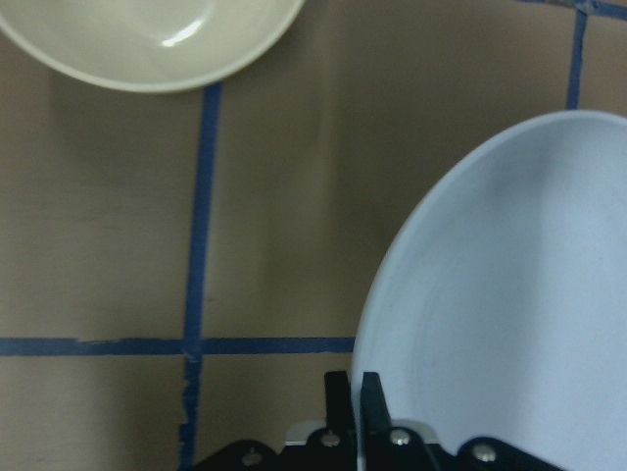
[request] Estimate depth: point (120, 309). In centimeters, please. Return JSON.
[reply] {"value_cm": 23.8}
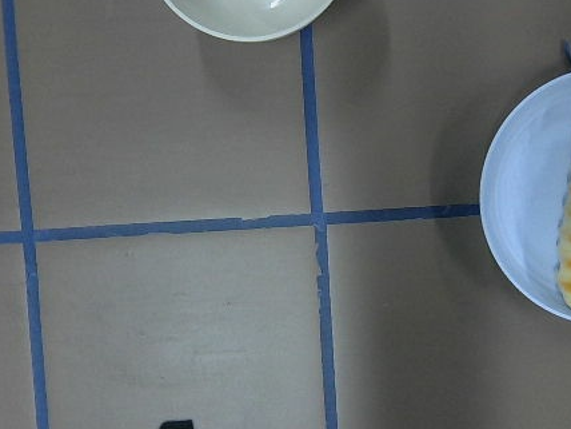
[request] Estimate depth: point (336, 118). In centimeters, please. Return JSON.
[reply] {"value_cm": 49.7}
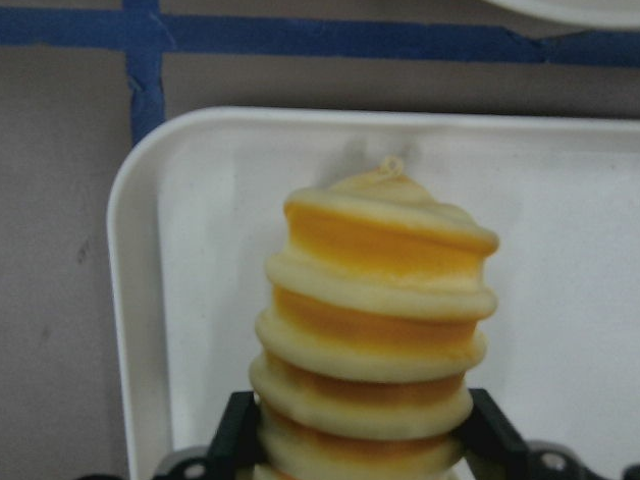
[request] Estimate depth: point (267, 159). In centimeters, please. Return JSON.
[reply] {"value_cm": 13.9}
